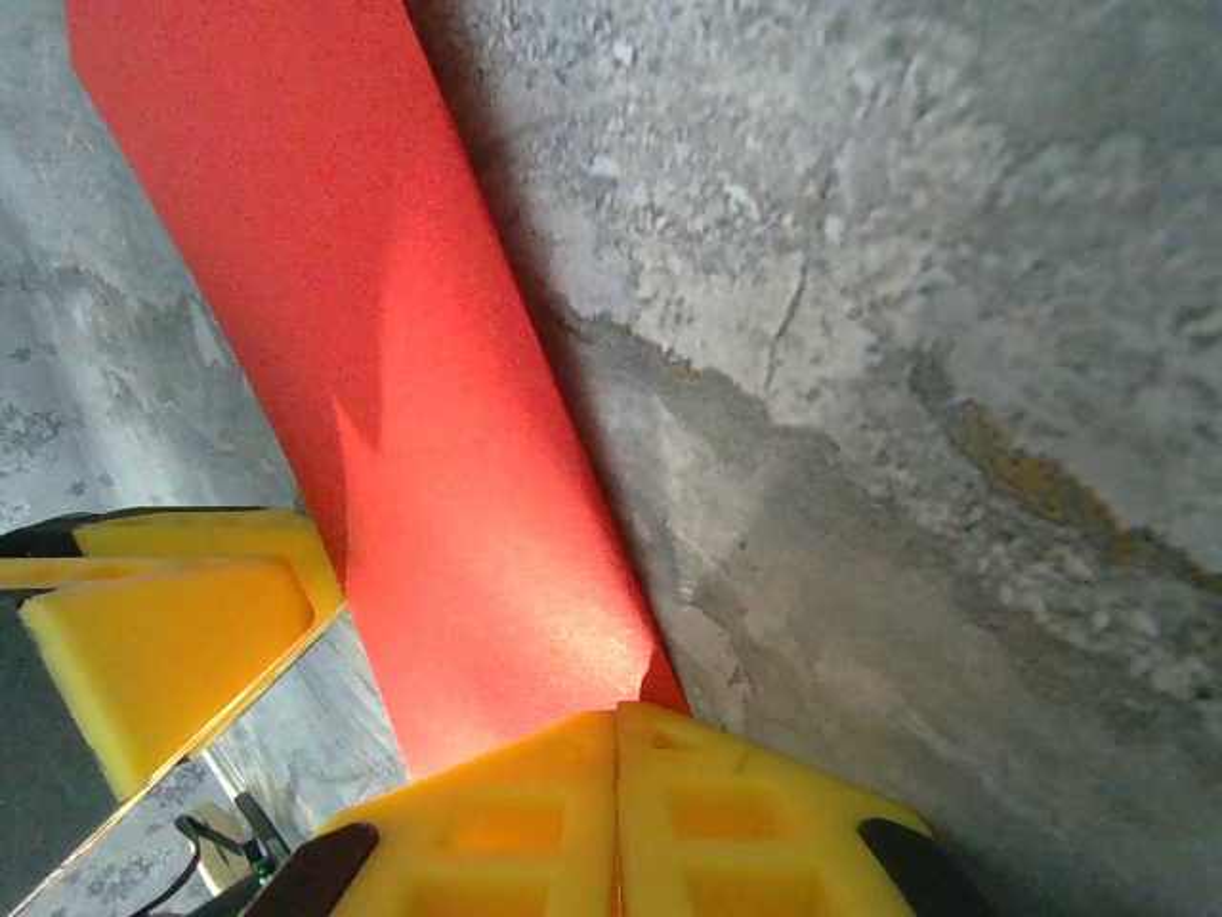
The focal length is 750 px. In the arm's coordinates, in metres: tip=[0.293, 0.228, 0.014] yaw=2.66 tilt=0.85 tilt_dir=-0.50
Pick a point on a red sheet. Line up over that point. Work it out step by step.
Red sheet: at (287, 134)
Spot straight below the gripper: (635, 732)
Gap right in the picture ~ -0.059 m
Gap up in the picture ~ 0.071 m
Picture right, in the arm's axes = (cos(yaw), sin(yaw)) = (cos(2.66), sin(2.66)) = (-0.886, 0.463)
Picture up, in the arm's axes = (-sin(yaw), cos(yaw)) = (-0.463, -0.886)
Move = gap right * picture right + gap up * picture up = -0.059 * (-0.886, 0.463) + 0.071 * (-0.463, -0.886) = (0.019, -0.090) m
Target = tip + move = (0.293, 0.228) + (0.019, -0.090) = (0.312, 0.138) m
Distance to move = sqrt(0.019**2 + (-0.090)**2) = 0.092 m
Lined up before moving (within 0.02 m)? 0.092 >= 0.02, so no
